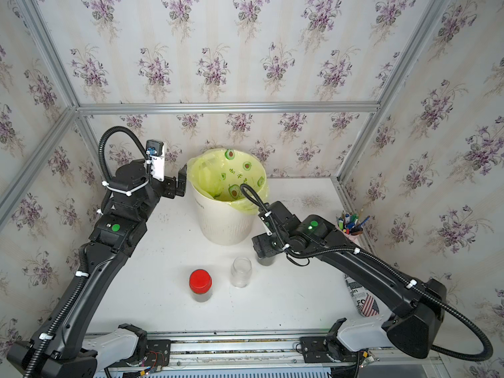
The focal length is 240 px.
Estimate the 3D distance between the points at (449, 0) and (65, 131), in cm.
126.7
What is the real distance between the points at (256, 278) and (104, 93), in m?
0.912
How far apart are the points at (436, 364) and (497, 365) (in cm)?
16.9
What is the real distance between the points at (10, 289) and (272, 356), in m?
0.775
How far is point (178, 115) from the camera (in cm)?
102.9
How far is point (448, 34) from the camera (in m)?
0.720
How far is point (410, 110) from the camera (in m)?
0.869
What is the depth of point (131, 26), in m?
0.785
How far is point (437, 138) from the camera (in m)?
0.761
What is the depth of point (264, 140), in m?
1.131
